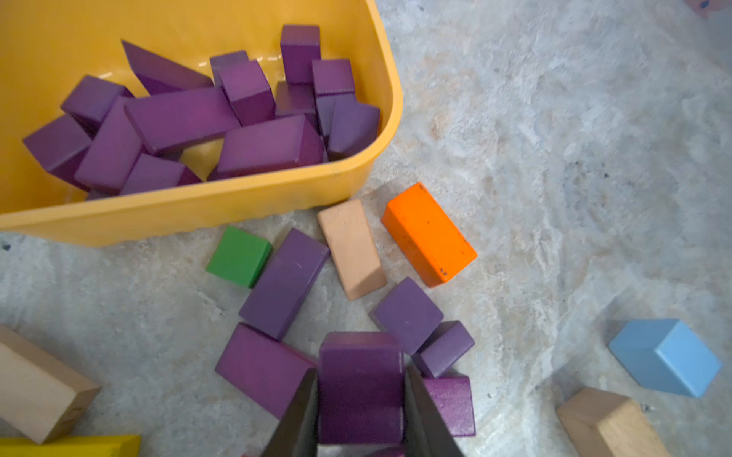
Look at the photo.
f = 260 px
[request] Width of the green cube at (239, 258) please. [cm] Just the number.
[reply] 3.1
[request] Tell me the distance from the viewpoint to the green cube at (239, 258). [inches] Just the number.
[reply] 6.4
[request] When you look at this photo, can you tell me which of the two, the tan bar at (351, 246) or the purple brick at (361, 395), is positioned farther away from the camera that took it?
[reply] tan bar
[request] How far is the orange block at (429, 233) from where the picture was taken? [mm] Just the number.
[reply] 162
